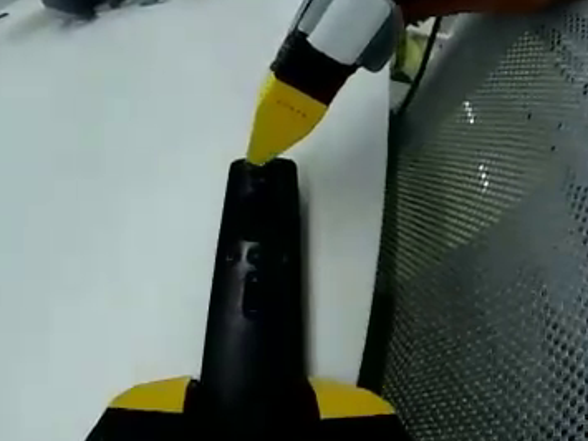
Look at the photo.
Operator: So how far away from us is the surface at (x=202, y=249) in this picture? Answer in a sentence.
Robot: The camera is 167 mm from the surface at (x=202, y=249).
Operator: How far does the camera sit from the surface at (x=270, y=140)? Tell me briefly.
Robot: Somewhere near 159 mm.
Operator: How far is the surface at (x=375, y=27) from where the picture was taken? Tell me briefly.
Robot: 116 mm or so.
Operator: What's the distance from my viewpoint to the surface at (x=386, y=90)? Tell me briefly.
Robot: About 282 mm from the camera.
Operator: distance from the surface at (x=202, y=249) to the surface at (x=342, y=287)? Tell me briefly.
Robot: Somewhere around 69 mm.
